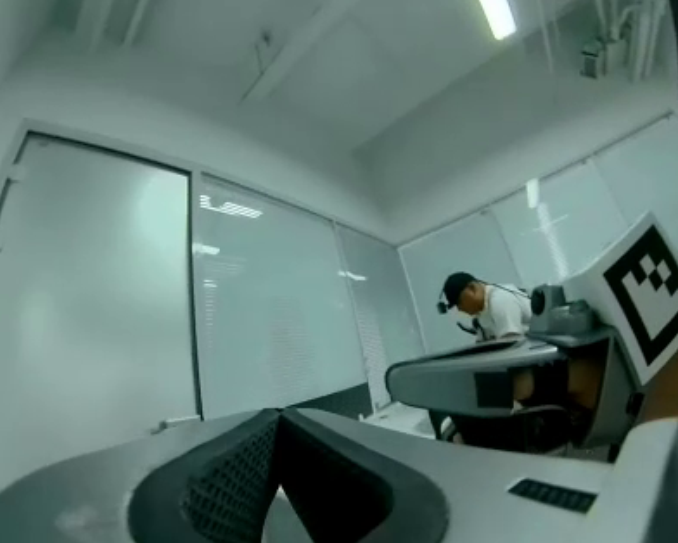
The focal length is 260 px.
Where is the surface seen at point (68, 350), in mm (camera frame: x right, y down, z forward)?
(-950, 287, 595)

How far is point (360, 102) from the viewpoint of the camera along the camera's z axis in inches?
106.42

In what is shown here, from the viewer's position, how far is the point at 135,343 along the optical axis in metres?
0.81

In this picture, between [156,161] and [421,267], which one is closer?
[156,161]

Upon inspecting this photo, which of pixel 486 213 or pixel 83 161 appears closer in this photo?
pixel 83 161

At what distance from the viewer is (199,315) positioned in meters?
1.07

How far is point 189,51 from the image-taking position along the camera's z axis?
1.49 m

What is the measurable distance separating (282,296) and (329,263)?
61.5cm

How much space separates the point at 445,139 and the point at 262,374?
3.13m

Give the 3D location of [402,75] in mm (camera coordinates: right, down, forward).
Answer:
(764, -2063, 2497)

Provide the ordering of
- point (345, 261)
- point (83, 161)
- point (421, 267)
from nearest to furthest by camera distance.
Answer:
point (83, 161), point (345, 261), point (421, 267)

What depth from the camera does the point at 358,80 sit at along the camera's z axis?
2.42m

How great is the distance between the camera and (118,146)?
931mm

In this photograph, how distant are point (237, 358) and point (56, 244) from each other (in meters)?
0.97

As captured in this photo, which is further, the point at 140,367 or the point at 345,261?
the point at 345,261

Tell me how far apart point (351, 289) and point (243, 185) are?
1192 mm

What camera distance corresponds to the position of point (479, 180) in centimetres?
274.7

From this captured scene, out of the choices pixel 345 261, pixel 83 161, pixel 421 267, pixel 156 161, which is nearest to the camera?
pixel 83 161

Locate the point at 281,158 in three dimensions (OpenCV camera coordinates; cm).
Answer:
(-44.0, -93.3, 201.2)

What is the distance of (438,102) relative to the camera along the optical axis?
2934 millimetres

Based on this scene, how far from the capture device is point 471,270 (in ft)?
9.25

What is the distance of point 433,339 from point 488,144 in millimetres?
2227

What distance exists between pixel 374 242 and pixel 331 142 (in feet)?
4.17
